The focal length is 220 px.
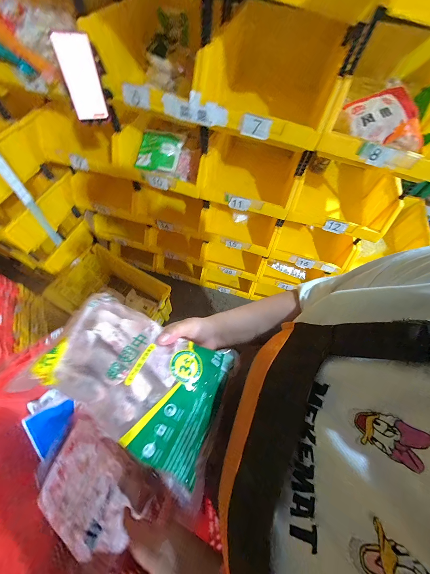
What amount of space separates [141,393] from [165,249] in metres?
1.134

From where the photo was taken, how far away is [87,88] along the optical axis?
0.537m

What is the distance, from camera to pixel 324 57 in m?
0.631

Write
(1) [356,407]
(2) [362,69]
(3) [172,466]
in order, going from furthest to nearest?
(2) [362,69], (3) [172,466], (1) [356,407]

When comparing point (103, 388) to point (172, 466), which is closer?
point (172, 466)

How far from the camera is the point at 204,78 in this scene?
25.01 inches

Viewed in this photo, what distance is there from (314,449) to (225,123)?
72.3 cm

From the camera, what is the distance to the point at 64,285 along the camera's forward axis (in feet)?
4.165

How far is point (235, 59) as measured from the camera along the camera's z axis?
0.824 metres

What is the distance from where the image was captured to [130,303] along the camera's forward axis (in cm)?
142.0

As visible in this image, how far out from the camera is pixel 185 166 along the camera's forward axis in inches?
34.97

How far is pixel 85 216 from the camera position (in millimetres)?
1310

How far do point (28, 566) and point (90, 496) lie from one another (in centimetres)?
14.0

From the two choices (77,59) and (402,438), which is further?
(77,59)

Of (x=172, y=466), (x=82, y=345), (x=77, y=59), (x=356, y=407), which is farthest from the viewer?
(x=77, y=59)

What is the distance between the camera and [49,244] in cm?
131.5

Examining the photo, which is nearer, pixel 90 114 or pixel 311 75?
pixel 90 114

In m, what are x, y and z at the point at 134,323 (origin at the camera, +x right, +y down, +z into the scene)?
(-0.118, 0.053, 0.317)

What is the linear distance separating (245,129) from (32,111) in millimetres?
861

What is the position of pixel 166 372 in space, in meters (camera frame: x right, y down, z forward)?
(-0.061, 0.109, 0.277)

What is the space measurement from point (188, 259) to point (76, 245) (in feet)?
2.207

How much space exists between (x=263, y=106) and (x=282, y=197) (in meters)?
0.326

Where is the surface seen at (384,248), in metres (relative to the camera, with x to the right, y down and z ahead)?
(0.891, -0.202, 1.147)
